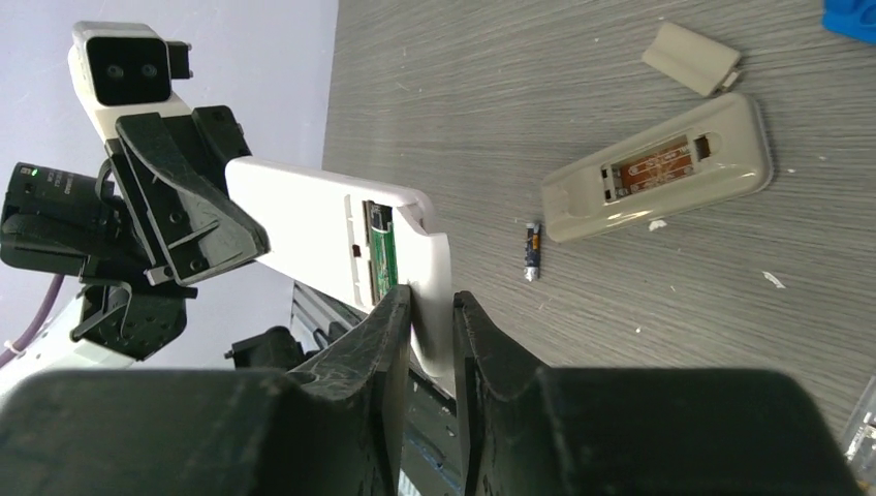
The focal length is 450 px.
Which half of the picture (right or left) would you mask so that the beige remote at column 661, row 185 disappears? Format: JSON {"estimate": "right"}
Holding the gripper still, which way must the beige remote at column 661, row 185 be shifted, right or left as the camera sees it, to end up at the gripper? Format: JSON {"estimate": "left"}
